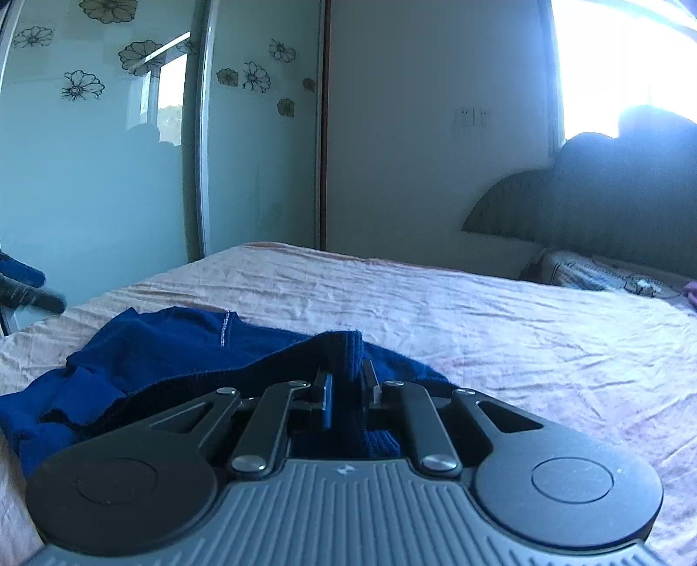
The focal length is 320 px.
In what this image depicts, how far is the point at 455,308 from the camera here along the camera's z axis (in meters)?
0.51

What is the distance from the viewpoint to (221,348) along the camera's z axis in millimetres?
349

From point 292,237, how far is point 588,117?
1578 millimetres

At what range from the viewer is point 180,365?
0.30 meters

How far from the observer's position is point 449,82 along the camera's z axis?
1.26 meters

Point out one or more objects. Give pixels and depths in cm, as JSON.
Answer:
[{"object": "dark headboard", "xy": [609, 204], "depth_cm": 106.2}, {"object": "sweater", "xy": [183, 348], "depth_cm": 32.7}, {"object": "bed", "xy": [436, 300], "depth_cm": 53.7}]

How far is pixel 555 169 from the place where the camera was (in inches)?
45.22

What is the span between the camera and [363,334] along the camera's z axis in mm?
418

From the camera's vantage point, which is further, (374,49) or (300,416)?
(374,49)

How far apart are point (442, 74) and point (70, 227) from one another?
1.60 meters

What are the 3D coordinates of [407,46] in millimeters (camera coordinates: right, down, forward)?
(316, -1211, 1272)

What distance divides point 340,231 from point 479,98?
100.2 centimetres

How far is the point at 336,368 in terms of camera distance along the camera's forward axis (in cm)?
11.9

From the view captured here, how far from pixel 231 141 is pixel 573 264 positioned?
129.6 cm

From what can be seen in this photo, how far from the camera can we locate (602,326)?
1.390 feet

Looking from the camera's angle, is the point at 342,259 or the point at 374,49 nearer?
the point at 342,259

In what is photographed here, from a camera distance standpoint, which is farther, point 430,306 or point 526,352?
point 430,306

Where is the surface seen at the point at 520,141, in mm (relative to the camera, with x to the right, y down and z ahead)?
(798, -666, 1207)
